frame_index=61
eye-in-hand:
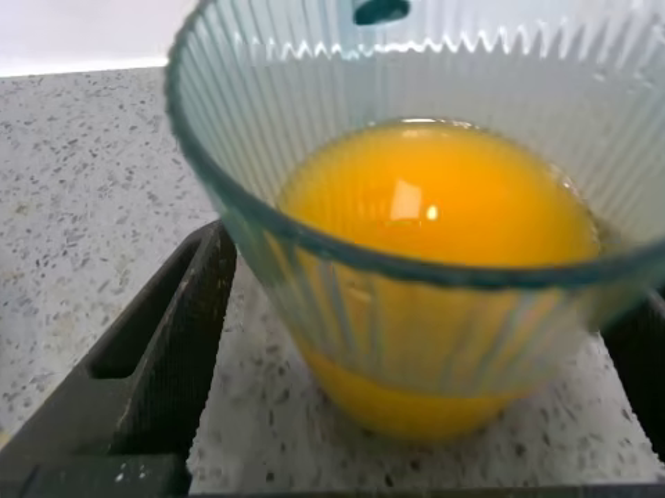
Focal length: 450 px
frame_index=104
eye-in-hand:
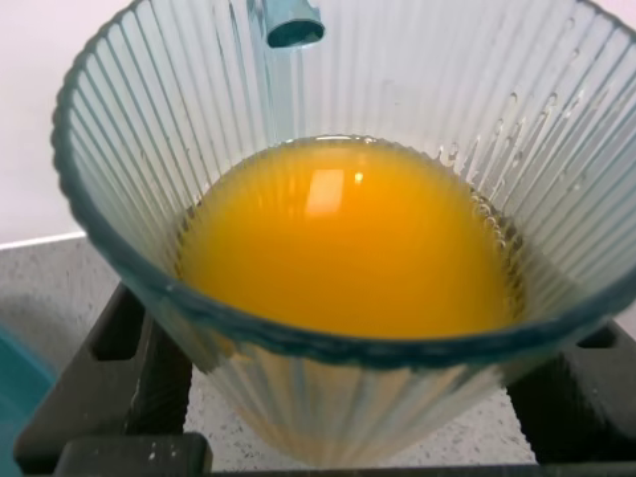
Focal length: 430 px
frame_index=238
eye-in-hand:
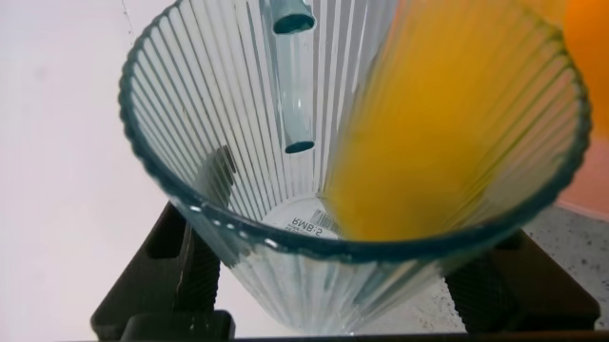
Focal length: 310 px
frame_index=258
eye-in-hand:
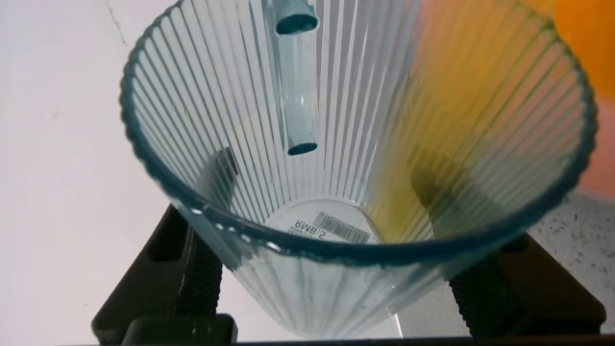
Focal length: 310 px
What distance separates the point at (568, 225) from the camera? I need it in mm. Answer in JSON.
{"answer_mm": 178}
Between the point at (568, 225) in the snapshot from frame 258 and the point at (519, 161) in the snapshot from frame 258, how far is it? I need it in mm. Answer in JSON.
{"answer_mm": 152}
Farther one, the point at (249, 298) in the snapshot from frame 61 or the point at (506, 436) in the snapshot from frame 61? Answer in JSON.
{"answer": "point at (249, 298) in the snapshot from frame 61"}
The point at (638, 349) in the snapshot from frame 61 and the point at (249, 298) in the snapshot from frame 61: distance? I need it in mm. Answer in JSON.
{"answer_mm": 119}
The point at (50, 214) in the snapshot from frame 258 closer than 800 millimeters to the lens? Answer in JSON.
{"answer": true}
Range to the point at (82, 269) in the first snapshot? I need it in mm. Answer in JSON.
{"answer_mm": 179}
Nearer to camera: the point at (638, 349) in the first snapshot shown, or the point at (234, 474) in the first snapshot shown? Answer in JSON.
{"answer": "point at (638, 349) in the first snapshot shown"}
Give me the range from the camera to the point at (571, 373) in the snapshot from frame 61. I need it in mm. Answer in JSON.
{"answer_mm": 136}
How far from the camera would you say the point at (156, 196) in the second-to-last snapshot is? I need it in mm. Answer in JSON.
{"answer_mm": 392}
